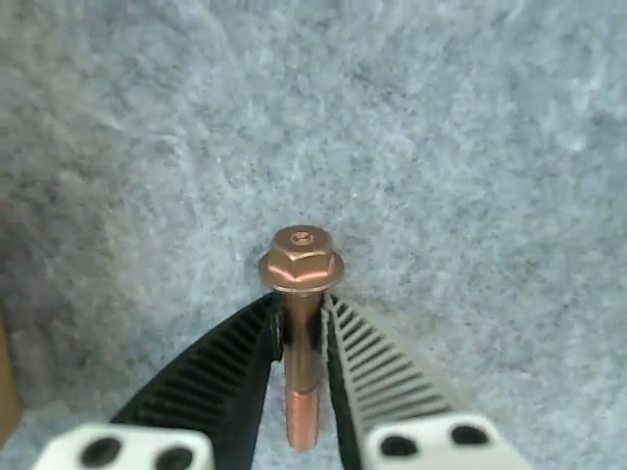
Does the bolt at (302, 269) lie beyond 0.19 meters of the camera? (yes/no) no
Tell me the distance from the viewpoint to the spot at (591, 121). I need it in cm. 10.6 centimeters
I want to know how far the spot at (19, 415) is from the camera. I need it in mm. 126 millimeters
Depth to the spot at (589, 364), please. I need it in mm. 137 millimeters
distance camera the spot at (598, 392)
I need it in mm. 142 millimeters
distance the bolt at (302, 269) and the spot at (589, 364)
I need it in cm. 9.9 centimeters
